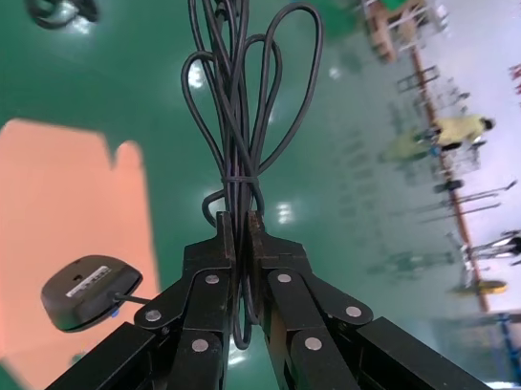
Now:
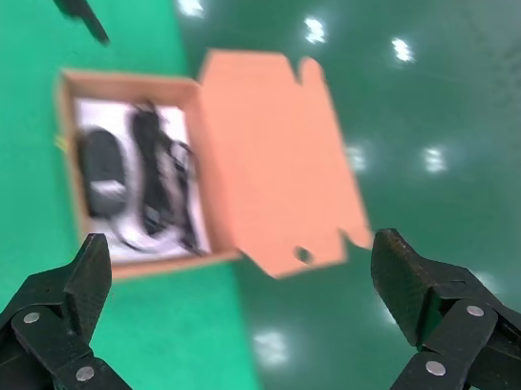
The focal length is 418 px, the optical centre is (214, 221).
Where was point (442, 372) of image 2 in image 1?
on the gripper
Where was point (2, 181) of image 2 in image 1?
out of view
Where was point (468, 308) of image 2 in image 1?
on the gripper
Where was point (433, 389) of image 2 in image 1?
on the gripper
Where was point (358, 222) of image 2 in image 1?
hidden
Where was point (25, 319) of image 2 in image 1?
on the gripper
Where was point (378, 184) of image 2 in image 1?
hidden
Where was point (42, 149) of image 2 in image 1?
out of view
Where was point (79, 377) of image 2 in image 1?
on the gripper
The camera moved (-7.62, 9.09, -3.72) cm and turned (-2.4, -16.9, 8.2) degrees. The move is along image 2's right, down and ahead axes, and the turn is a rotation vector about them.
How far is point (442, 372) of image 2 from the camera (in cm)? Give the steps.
Match in image 1: it moves with the camera, so can't triangulate
Depth by eye ~ 8.1 cm
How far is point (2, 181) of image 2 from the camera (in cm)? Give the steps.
Match in image 1: out of view, so can't triangulate
Depth by eye ~ 45.9 cm
